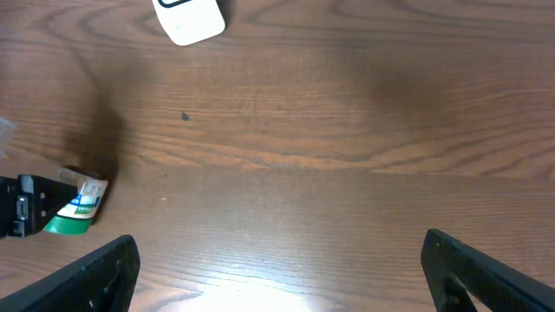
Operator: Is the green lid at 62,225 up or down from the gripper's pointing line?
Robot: down
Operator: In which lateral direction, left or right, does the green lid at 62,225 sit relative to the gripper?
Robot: left
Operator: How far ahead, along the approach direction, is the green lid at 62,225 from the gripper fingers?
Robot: roughly 229 mm
